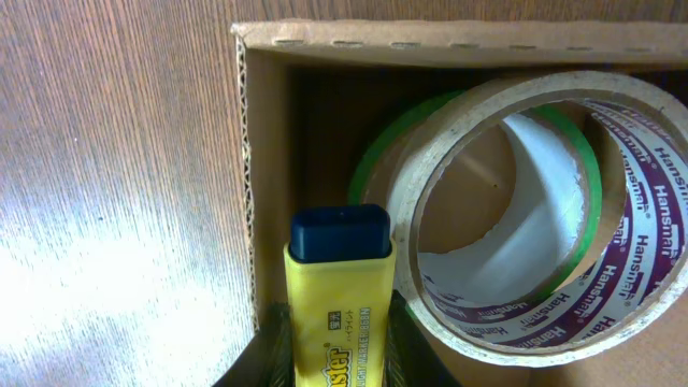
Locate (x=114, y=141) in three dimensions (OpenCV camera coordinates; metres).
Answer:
(-0.110, -0.025, 0.168)

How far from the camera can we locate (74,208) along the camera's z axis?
177 mm

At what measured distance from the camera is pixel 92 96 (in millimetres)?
161

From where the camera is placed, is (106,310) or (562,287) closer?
(562,287)

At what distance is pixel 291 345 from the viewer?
0.083m

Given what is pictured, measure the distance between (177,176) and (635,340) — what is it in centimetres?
27.2

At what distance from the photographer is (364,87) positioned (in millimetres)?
159

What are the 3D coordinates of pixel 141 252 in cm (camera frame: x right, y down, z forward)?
(-10.6, 3.2, 18.5)

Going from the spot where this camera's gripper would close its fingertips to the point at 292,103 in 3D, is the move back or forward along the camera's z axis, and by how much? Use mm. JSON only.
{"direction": "forward", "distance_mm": 53}

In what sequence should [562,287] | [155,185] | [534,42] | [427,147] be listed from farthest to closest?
[155,185], [562,287], [427,147], [534,42]

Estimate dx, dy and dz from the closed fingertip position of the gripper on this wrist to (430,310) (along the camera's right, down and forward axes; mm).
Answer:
(28, 2, 13)

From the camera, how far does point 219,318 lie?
0.197m

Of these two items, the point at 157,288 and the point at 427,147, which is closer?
the point at 427,147

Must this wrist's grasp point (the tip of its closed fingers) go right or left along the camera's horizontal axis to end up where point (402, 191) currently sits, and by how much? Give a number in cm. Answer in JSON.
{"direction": "right", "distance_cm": 1.8}

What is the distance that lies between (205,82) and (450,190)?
0.128 m

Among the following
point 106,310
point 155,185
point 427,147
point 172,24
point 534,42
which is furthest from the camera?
point 106,310

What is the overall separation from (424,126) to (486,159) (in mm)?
78

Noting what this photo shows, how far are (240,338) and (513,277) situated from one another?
0.150 metres

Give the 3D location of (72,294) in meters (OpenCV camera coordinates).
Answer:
(-0.149, 0.057, 0.192)

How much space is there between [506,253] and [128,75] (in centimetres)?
19.1

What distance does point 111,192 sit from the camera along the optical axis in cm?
17.5

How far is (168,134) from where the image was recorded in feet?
0.547

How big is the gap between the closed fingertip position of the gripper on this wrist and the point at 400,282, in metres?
0.022

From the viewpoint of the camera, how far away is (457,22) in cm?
15.3

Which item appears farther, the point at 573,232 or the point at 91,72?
the point at 91,72

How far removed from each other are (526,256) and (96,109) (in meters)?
0.206

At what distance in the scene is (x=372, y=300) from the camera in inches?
3.23
